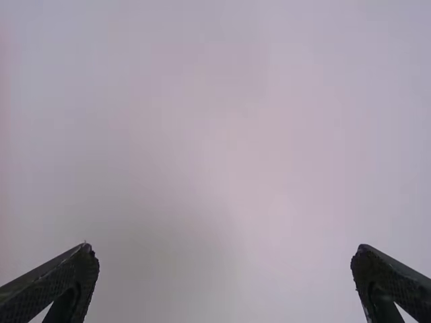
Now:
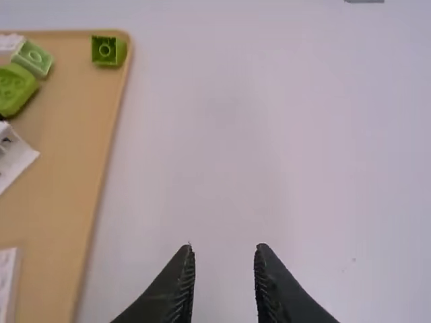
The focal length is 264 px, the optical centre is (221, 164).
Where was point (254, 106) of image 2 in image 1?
[153, 124]
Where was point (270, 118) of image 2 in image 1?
[170, 141]
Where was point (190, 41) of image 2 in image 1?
[71, 12]
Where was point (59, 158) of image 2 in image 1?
out of view
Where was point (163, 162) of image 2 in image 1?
[51, 209]
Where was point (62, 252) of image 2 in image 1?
out of view
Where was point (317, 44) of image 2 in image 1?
[237, 18]
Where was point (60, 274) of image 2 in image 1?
out of view
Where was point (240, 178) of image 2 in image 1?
[135, 222]
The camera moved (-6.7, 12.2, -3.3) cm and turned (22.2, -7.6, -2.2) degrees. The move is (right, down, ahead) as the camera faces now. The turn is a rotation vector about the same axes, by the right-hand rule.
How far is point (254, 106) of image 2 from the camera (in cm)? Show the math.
Same point in image 1: (153, 124)
Lens distortion: small
With the camera's turn undone = (153, 124) rotated by (-22.2, 7.6, 2.2) degrees = (189, 226)
Parallax in y = 226 - 106 = 120 px
Pixels from centre = 226 - 164 = 62 px
Depth = (focal length · move down - pixels from centre · move ahead) / parallax = (264 · 12.2 - 62 · (-3.3)) / 120 = (3220.8 - (-204.6)) / 120 = 3425.4 / 120 = 28.5 cm
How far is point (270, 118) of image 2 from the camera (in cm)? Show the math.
Same point in image 1: (170, 141)
Lens distortion: small
With the camera's turn undone = (170, 141) rotated by (-22.2, 7.6, 2.2) degrees = (204, 244)
Parallax in y = 244 - 118 = 126 px
Pixels from centre = 244 - 164 = 80 px
Depth = (focal length · move down - pixels from centre · move ahead) / parallax = (264 · 12.2 - 80 · (-3.3)) / 126 = (3220.8 - (-264)) / 126 = 3484.8 / 126 = 27.7 cm
